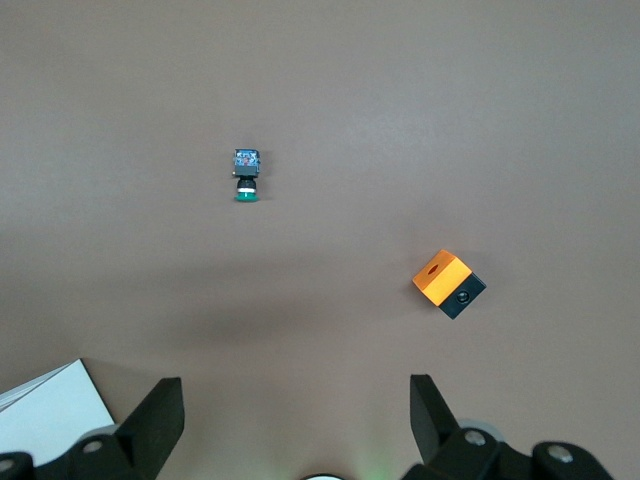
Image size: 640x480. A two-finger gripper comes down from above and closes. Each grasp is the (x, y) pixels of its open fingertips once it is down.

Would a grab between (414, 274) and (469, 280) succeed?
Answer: No

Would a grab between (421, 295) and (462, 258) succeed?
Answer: Yes

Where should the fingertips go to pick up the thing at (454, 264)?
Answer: [[427, 304], [471, 264]]

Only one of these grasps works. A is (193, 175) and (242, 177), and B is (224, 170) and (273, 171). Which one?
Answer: B

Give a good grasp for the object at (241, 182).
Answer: [[230, 173], [266, 177]]

